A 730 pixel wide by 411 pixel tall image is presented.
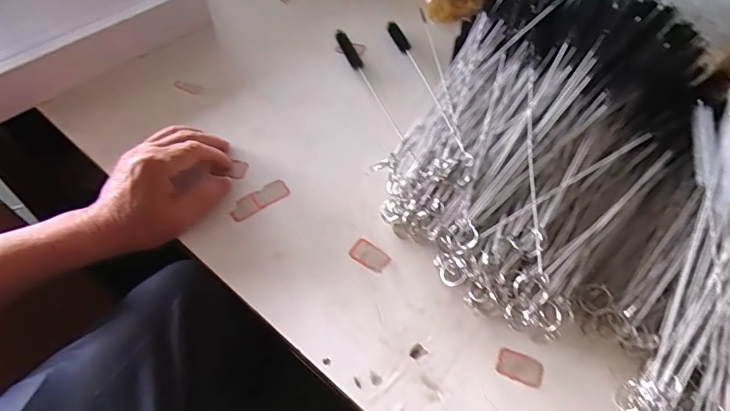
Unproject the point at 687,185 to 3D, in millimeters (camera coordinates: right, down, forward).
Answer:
(304, -19, 418)

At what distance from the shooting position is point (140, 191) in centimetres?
38.4

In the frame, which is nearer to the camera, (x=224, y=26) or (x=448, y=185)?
(x=448, y=185)

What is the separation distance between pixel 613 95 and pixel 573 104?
37 millimetres

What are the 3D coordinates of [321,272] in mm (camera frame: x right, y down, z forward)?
(-39, 60, 402)

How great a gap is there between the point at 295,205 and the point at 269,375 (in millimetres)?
518

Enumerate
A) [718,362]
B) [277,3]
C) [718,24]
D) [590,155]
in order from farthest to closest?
[277,3] > [718,24] > [590,155] > [718,362]

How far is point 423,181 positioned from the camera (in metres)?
0.407

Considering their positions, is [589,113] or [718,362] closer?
[718,362]

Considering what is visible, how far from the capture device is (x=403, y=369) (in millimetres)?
359

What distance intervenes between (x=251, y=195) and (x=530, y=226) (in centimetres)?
26.4

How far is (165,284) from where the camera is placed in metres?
0.571

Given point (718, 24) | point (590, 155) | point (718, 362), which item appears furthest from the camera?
point (718, 24)

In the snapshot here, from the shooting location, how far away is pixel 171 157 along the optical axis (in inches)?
15.53

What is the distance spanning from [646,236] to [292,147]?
1.206ft

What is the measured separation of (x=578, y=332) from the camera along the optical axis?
375mm

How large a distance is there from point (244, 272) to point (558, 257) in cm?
26.8

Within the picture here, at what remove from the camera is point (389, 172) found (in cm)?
43.8

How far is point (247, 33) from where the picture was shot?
62.8cm

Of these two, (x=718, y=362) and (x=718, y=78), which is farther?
(x=718, y=78)

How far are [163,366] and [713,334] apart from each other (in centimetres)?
56.2

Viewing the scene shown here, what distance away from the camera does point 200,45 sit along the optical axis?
1.963ft

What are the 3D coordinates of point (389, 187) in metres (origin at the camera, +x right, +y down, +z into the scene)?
(0.023, -0.017, 0.423)
